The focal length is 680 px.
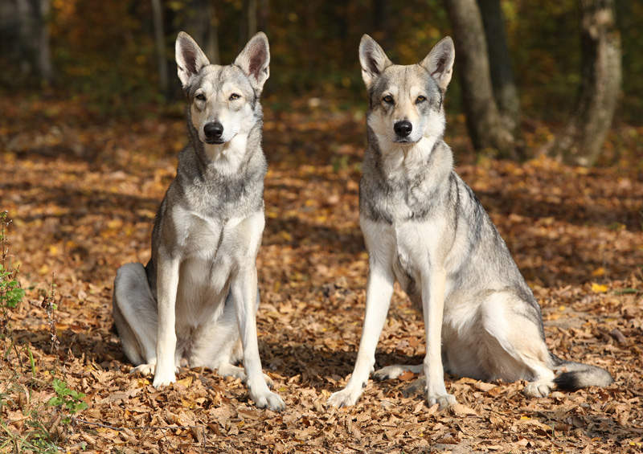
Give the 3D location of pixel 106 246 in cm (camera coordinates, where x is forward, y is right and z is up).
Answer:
(941, -299, -27)

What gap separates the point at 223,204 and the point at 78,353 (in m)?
1.89

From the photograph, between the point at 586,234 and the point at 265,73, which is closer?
the point at 265,73

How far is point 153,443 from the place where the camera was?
14.0 ft

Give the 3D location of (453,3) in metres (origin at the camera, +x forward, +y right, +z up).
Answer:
(12.45, 2.44, 4.12)

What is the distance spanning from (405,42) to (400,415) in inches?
821

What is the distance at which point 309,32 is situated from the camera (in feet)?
74.2

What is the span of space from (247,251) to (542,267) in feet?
16.8

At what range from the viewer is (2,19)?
20312 mm

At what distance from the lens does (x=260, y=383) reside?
5.17 m

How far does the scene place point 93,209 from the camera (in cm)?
1085

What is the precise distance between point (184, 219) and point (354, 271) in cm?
431

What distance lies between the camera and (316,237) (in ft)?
33.6

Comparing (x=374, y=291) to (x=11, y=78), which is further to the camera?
(x=11, y=78)

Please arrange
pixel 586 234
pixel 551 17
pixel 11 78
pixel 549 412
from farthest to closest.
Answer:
1. pixel 551 17
2. pixel 11 78
3. pixel 586 234
4. pixel 549 412

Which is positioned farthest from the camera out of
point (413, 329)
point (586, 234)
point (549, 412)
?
point (586, 234)

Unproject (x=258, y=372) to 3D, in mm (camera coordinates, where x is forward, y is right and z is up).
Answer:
(5238, -489, -1128)

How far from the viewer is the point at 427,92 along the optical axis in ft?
17.0

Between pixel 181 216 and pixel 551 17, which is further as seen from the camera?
pixel 551 17

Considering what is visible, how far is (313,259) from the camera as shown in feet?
30.9

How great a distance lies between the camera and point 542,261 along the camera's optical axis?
29.9ft

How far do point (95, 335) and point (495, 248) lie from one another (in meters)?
3.73

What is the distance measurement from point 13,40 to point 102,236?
1339cm
